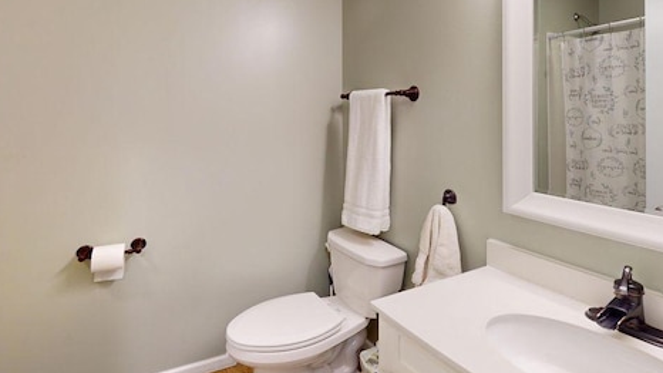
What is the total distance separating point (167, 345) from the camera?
1859 mm

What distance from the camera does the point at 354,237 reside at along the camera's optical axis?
1975 mm

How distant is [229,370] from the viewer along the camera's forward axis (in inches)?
78.4

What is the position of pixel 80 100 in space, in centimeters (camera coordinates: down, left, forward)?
(-37, 108, 161)

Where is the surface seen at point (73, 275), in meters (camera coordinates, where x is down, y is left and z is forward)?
(0.39, 1.14, 1.64)

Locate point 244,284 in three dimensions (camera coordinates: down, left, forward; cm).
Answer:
(53, 47, 203)

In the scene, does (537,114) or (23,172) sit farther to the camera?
(23,172)

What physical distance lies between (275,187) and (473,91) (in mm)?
1101

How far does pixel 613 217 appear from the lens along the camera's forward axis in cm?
108

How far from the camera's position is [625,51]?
1.07 metres

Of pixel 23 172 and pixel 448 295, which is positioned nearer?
pixel 448 295

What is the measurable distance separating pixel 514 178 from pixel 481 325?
54cm

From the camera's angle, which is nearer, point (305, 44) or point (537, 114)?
point (537, 114)

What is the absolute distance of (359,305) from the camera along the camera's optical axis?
1.79 meters

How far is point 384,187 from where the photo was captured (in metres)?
1.78

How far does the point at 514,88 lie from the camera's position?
4.22 feet

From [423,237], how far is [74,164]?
1.51 metres

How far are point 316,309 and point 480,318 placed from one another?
899 millimetres

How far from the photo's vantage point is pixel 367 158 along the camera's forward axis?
6.00 ft

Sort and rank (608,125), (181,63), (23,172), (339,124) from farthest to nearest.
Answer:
(339,124), (181,63), (23,172), (608,125)

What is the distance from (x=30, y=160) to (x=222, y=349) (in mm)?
1268

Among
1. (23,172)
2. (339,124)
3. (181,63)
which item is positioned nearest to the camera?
(23,172)

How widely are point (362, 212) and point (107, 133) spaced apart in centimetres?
121
